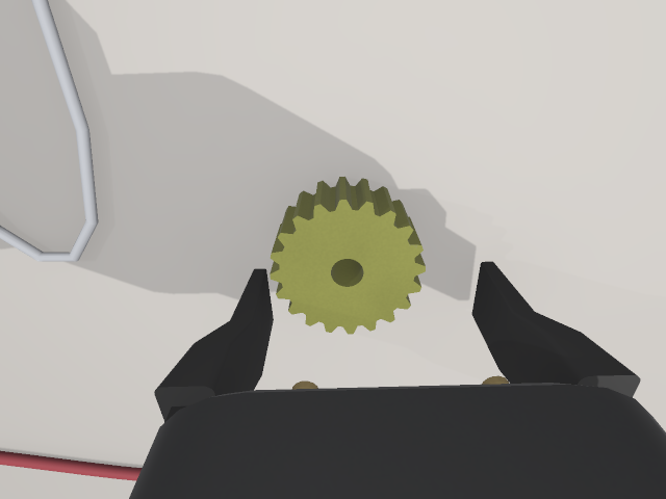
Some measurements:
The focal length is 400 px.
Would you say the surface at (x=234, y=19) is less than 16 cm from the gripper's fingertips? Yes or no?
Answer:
yes
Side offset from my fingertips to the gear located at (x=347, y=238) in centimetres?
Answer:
0.9 cm left
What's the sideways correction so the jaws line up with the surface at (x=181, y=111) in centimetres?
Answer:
5.3 cm left
